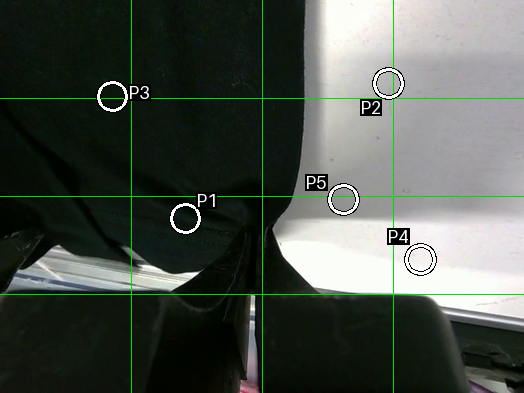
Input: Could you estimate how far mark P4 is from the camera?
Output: 15.9 cm.
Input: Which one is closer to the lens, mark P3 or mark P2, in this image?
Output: Mark P2.
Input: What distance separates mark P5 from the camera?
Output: 13.8 cm.
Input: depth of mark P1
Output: 16.1 cm.
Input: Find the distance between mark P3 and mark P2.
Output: 9.6 cm.
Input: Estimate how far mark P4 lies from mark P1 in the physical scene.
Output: 11.9 cm.
